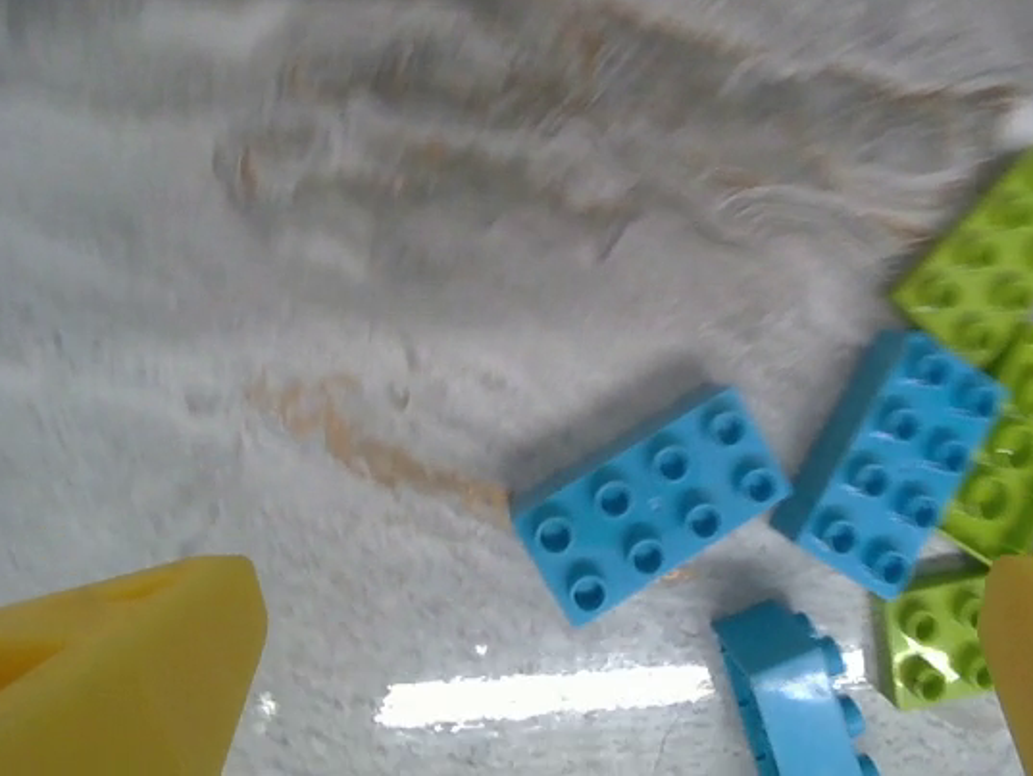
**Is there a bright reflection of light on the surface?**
Yes, there is.

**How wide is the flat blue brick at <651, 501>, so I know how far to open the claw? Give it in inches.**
The width across the flat blue brick at <651, 501> works out to 1.3 inches.

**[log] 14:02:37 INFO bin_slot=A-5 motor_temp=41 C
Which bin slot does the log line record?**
The log line records bin slot A-5.

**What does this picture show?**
Blue and lime green toy building bricks lie on a scuffed grey surface, with yellow gripper fingers at the lower edges.

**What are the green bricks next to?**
Blue toy bricks.

